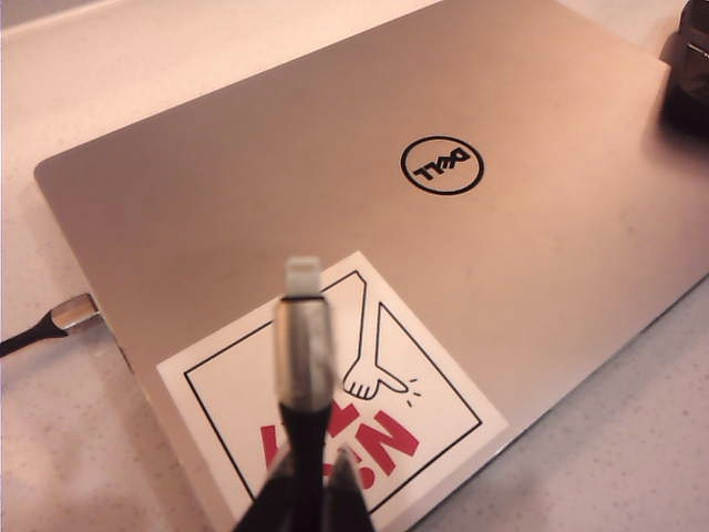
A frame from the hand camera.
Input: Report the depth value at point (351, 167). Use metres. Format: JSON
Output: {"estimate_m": 0.243}
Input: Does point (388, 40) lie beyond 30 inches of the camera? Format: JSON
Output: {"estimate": false}
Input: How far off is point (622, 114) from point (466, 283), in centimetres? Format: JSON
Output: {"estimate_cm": 14.3}
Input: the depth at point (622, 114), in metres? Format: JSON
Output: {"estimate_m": 0.269}
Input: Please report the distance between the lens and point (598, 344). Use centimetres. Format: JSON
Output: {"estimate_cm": 19.2}
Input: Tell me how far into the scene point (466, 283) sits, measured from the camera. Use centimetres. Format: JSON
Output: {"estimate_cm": 20.7}
